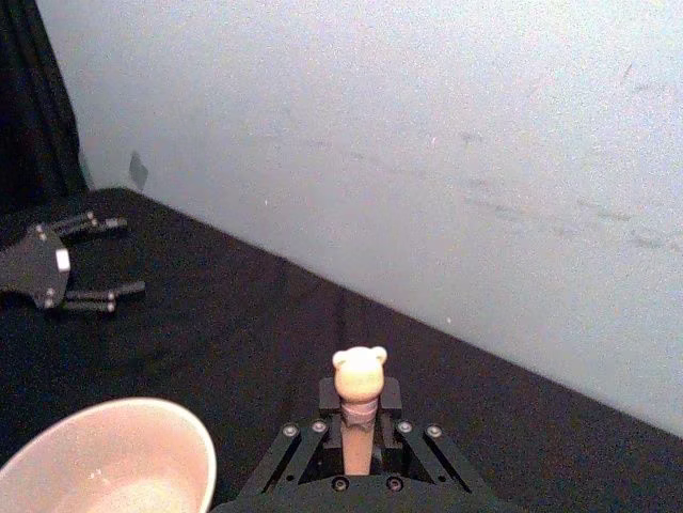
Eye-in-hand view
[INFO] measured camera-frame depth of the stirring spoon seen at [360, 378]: 14.0 cm
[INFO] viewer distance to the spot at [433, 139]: 40.7 cm
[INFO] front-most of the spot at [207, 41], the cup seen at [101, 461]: the cup seen at [101, 461]
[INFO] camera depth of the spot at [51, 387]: 39.7 cm
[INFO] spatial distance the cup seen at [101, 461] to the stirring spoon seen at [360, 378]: 26.0 cm
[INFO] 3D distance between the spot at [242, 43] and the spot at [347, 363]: 48.0 cm
